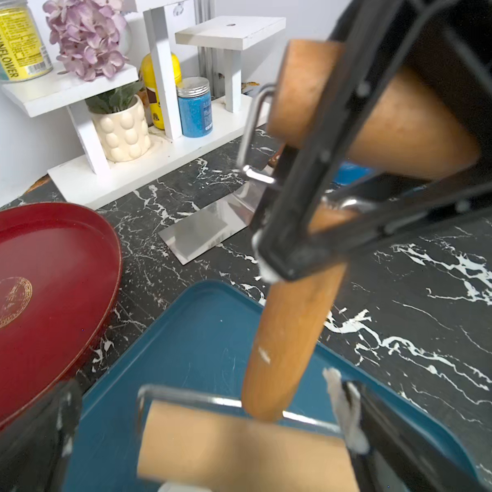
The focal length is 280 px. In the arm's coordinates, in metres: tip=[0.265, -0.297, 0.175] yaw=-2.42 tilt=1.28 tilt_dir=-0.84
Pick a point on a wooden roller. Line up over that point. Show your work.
Wooden roller: pixel (412, 140)
Going straight down, the gripper lands at: (218, 438)
Offset right in the image ≈ 0.056 m
Offset up in the image ≈ 0.033 m
Image right, in the arm's axes = (cos(yaw), sin(yaw)) = (cos(-2.42), sin(-2.42)) = (-0.751, -0.661)
Image up, in the arm's axes = (-sin(yaw), cos(yaw)) = (0.661, -0.751)
Move = offset right × image right + offset up × image up = 0.056 × (-0.751, -0.661) + 0.033 × (0.661, -0.751) = (-0.020, -0.062) m
Target = tip + move = (0.265, -0.297) + (-0.020, -0.062) = (0.245, -0.359) m
Distance to move = √((-0.020)² + (-0.062)²) = 0.065 m
Already lined up (within 0.02 m)? 0.065 ≥ 0.02, so no
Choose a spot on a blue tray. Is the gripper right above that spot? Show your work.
Blue tray: pixel (191, 351)
Going straight down, the gripper lands at: (218, 438)
Offset right in the image ≈ -0.028 m
Offset up in the image ≈ 0.091 m
Image right, in the arm's axes = (cos(yaw), sin(yaw)) = (cos(-2.42), sin(-2.42)) = (-0.751, -0.661)
Image up, in the arm's axes = (-sin(yaw), cos(yaw)) = (0.661, -0.751)
Move = offset right × image right + offset up × image up = -0.028 × (-0.751, -0.661) + 0.091 × (0.661, -0.751) = (0.081, -0.050) m
Target = tip + move = (0.265, -0.297) + (0.081, -0.050) = (0.346, -0.347) m
Distance to move = √(0.081² + (-0.050)²) = 0.095 m
Lined up (within 0.02 m)? 0.095 ≥ 0.02, so no
